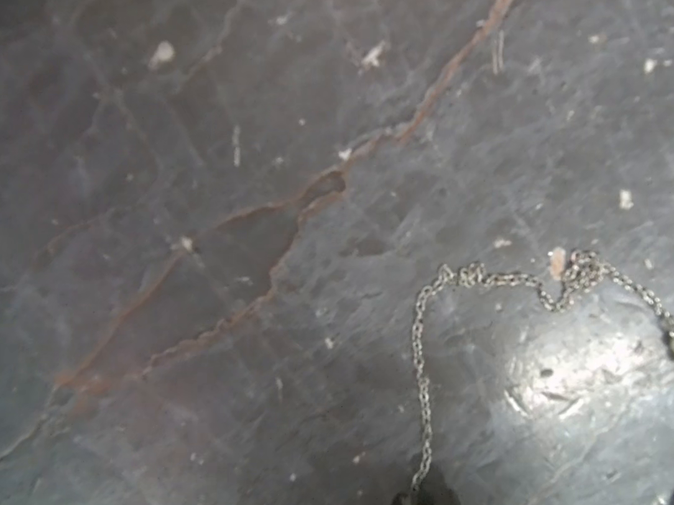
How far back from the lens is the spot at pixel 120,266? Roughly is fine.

About 10 centimeters from the camera.

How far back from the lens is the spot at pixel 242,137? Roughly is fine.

About 9 centimeters from the camera.

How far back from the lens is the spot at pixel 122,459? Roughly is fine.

About 10 centimeters from the camera.

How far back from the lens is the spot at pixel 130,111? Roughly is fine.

About 9 centimeters from the camera.

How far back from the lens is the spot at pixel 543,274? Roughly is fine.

About 8 centimeters from the camera.

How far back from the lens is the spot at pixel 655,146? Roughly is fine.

About 8 centimeters from the camera.

